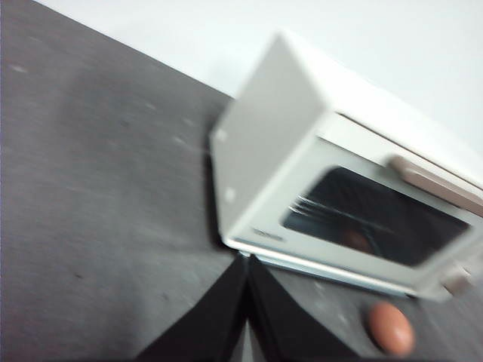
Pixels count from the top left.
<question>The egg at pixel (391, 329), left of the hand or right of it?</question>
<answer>right</answer>
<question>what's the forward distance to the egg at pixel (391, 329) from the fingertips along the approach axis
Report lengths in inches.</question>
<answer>8.1</answer>
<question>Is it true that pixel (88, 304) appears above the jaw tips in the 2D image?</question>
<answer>no</answer>
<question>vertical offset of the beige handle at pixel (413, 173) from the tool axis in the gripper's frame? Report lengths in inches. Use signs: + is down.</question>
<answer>0.9</answer>
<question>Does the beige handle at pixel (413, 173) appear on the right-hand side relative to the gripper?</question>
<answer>yes</answer>
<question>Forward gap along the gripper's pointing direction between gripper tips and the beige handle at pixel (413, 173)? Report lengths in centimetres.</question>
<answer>16.1</answer>
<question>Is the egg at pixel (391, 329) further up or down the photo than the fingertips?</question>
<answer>down</answer>
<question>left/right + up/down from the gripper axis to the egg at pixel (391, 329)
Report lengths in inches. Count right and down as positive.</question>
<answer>(6.5, 9.0)</answer>
